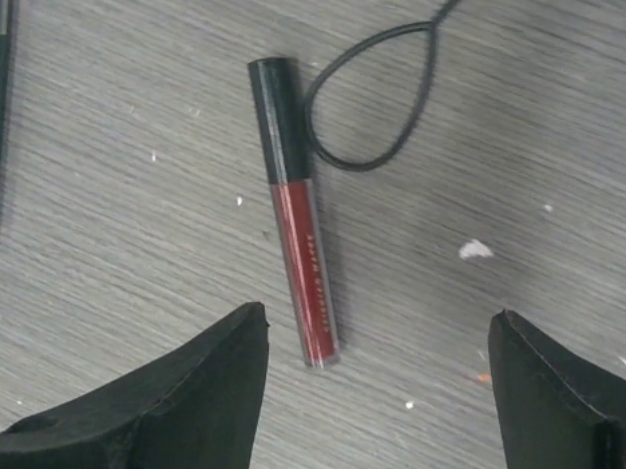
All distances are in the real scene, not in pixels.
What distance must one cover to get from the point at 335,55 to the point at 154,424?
0.136m

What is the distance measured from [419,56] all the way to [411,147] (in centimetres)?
2.8

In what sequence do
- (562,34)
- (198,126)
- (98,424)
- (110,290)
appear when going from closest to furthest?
(98,424) → (562,34) → (198,126) → (110,290)

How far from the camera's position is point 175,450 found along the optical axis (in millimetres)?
87

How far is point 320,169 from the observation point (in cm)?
19.6

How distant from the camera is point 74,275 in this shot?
0.775 ft

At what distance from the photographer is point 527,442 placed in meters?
0.103

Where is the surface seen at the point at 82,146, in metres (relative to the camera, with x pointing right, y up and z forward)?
(-0.082, 0.032, 0.221)

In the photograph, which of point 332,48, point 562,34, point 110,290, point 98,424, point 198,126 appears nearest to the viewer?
point 98,424

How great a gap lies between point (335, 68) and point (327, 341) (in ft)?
0.296

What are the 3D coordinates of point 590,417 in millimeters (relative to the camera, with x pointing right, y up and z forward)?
(37, -25, 73)

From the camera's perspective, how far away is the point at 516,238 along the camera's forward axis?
0.592ft

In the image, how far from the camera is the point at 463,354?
19.5 cm

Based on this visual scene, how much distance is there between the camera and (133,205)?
22.1cm

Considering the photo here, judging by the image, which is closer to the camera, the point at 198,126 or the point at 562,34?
the point at 562,34

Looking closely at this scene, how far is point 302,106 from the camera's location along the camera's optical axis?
0.626ft

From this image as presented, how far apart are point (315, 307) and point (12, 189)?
127 mm

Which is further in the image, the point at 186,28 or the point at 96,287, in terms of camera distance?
the point at 96,287

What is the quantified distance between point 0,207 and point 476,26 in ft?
0.620

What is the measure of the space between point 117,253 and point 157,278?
0.059 feet

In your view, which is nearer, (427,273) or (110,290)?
(427,273)

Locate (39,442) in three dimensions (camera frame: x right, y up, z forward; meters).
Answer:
(-0.028, -0.022, 0.064)

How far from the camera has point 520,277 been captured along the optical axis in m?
0.183
